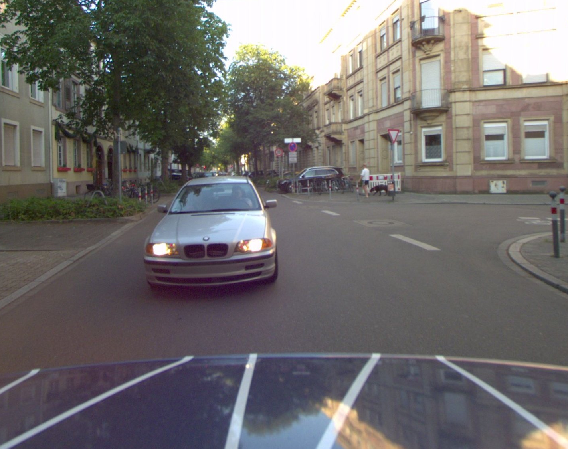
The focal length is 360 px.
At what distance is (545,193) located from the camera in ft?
58.5

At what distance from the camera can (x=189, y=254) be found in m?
4.22

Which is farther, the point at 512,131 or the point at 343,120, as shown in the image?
the point at 343,120

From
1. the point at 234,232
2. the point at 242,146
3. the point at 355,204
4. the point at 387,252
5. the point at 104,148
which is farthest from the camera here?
the point at 242,146

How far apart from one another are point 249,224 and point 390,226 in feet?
20.4

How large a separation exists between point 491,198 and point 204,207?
15.6 m

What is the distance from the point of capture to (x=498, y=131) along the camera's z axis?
1798 centimetres

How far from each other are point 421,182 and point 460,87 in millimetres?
5007

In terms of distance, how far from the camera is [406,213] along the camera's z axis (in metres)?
13.0

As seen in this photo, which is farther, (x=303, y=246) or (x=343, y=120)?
(x=343, y=120)

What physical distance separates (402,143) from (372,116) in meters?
4.15

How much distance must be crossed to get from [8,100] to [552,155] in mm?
24969

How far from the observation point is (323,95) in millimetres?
34369

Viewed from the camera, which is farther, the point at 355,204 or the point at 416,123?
the point at 416,123

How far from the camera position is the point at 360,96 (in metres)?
26.5

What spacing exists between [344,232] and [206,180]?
713 inches

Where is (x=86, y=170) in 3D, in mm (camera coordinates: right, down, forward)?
(-13874, -3724, 24003)

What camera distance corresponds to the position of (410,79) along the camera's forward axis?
62.8ft

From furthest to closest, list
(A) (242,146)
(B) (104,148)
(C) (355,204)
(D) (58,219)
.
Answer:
(A) (242,146)
(B) (104,148)
(C) (355,204)
(D) (58,219)

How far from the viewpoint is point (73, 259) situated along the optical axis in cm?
704

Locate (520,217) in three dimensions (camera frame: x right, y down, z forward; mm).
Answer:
(7313, -310, 12088)

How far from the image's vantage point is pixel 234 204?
638 cm

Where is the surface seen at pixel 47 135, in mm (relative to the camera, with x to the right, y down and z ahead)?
(-13035, -4802, 18478)
